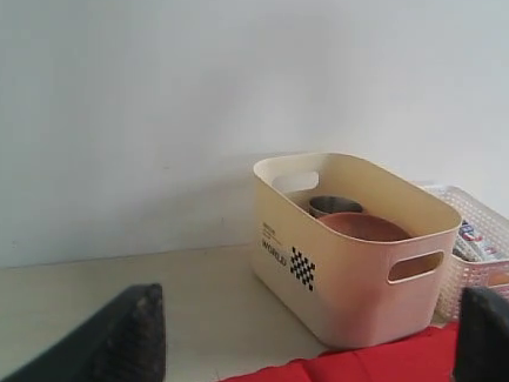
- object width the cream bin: 241 millimeters
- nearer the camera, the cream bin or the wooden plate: The cream bin
